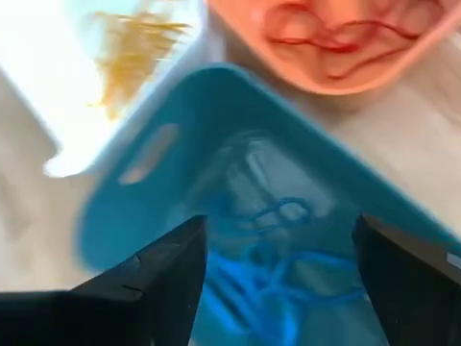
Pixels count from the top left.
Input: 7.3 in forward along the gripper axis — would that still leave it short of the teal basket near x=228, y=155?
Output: no
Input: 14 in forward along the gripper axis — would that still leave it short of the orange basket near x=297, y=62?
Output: no
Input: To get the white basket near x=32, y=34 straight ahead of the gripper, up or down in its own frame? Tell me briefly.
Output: The gripper should go up.
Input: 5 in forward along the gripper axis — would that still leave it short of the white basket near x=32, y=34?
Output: yes
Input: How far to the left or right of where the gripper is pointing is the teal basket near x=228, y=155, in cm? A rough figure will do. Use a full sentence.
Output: Taken left-right from the claw, the teal basket near x=228, y=155 is located 3 cm left.
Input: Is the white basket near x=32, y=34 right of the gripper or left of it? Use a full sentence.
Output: With the gripper as reference, the white basket near x=32, y=34 sits to the left.
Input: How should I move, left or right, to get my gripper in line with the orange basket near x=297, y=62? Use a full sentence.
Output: Measured against the claw, the orange basket near x=297, y=62 lies right.
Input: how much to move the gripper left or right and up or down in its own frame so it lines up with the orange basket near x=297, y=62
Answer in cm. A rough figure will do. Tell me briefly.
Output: Go 2 cm right and 5 cm up.
